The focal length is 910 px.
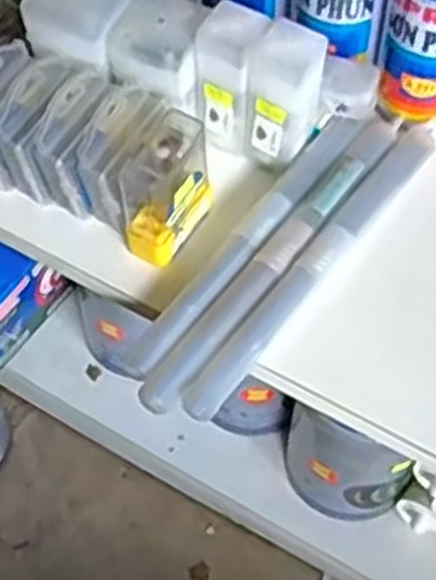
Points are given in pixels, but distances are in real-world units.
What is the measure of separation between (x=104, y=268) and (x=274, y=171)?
0.131 metres

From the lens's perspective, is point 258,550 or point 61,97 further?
point 258,550

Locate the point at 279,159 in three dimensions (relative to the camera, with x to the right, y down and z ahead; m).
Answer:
(0.041, -0.086, 0.610)

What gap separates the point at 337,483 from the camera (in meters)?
0.746

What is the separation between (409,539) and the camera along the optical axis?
810mm

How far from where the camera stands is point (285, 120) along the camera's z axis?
57.9cm

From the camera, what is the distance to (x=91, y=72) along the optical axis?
591 mm

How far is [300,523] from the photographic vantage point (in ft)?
2.740

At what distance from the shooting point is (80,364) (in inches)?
34.90

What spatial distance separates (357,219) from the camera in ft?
1.936

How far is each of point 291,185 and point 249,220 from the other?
0.037 metres

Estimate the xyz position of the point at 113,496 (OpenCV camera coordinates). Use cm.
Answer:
(-10.2, 20.2, 87.7)

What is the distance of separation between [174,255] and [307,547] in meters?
0.373

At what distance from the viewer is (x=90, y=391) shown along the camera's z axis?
0.883 m

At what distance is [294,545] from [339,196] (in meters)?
0.384

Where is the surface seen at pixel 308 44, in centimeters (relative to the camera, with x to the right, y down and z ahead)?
(5.4, -14.6, 55.4)

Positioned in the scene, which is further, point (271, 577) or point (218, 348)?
point (271, 577)

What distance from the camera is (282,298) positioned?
558 millimetres

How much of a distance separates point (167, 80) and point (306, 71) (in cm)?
8.8

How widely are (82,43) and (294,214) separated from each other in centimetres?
17.3

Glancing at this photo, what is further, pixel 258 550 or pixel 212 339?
pixel 258 550
